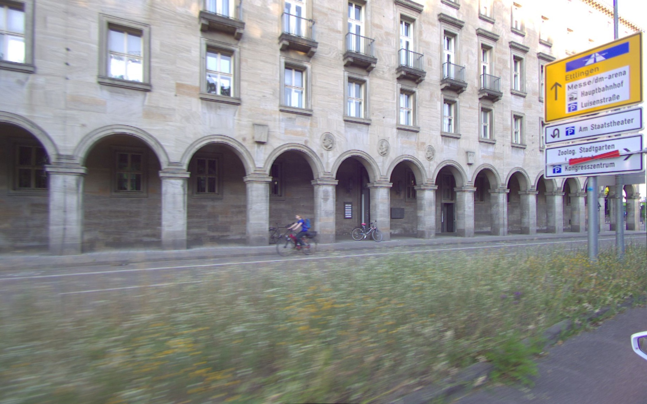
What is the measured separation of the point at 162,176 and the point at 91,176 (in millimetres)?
4469

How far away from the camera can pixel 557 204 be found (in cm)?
2788

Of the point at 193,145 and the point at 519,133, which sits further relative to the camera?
the point at 519,133

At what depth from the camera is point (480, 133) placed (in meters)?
23.7

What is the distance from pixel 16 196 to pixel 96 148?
3566 millimetres

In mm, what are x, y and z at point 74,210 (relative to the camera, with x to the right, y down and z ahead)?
(-9274, 211, 12254)

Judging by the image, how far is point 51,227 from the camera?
14.7 meters

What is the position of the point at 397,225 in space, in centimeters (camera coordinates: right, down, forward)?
(521, 145, 2405)

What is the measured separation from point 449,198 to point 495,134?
223 inches

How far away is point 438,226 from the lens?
25943mm

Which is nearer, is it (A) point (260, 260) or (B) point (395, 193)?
(A) point (260, 260)

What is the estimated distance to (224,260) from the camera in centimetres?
1123

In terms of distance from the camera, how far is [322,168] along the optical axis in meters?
17.2

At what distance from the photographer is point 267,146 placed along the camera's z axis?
15.8 metres

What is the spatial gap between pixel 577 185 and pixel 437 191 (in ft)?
45.8

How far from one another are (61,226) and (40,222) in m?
3.71

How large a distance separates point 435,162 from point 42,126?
19.5 m

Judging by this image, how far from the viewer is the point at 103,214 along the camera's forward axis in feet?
51.1

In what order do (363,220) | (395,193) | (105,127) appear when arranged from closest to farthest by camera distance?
(105,127) → (363,220) → (395,193)

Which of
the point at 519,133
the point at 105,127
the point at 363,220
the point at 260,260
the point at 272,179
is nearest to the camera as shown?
the point at 260,260

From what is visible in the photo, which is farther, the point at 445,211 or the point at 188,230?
the point at 445,211

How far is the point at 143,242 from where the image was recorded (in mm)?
15165

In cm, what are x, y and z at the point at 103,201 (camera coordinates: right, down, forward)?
(-1045, -13, 1555)
